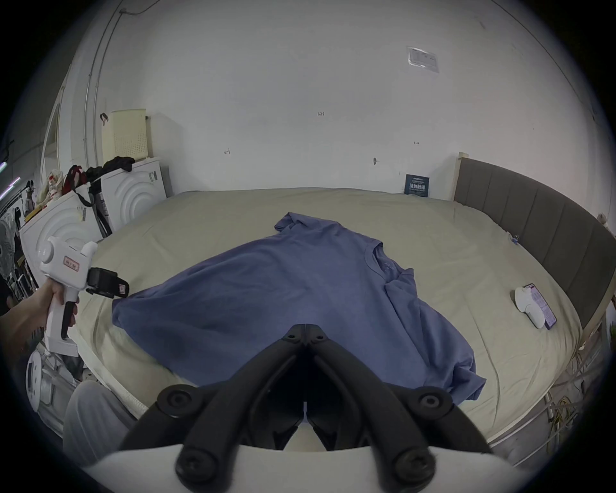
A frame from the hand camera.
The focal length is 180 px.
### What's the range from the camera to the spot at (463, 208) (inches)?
29.7 in, roughly.

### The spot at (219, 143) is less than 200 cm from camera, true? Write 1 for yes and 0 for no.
1

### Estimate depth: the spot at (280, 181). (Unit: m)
Roughly 1.138 m from the viewpoint.

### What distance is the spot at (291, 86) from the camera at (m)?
0.817 m.

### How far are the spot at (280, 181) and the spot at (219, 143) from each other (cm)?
About 53.4 cm.

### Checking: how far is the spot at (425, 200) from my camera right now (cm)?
That's 88.0 cm.

